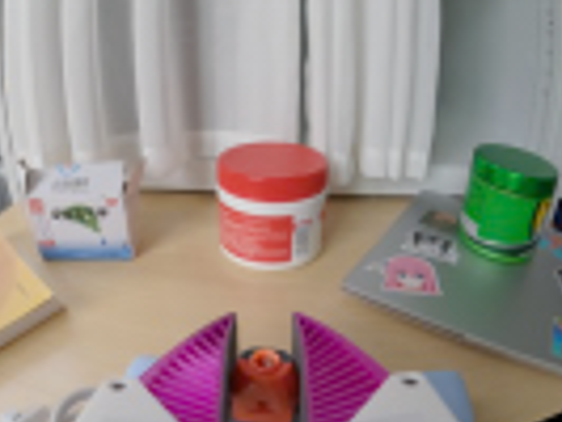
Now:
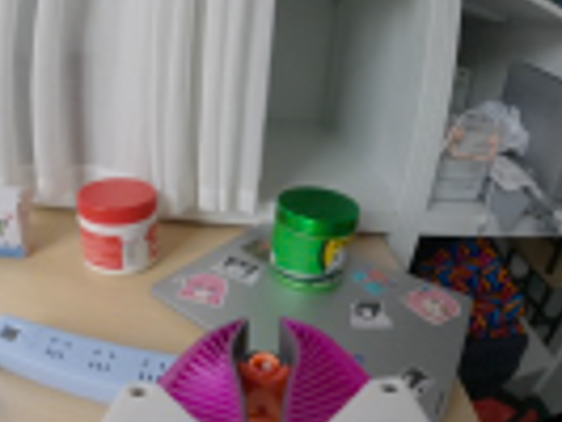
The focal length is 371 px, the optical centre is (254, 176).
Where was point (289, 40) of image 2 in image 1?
hidden
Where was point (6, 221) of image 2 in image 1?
[104, 210]
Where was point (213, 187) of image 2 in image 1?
[383, 148]
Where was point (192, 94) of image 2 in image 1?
[356, 34]
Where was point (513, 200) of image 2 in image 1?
out of view
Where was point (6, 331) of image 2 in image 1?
hidden
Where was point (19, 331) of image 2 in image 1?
hidden
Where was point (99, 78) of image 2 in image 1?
[221, 19]
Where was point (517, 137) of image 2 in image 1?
out of view
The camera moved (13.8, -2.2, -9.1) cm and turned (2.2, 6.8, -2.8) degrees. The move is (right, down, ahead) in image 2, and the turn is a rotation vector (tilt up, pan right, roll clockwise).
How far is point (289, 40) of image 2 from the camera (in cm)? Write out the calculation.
Same point in image 1: hidden, so can't triangulate
Depth ≈ 107.7 cm
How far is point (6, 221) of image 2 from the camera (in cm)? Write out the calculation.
Same point in image 1: (104, 210)
Lens distortion: too large to triangulate
Depth ≈ 37.9 cm
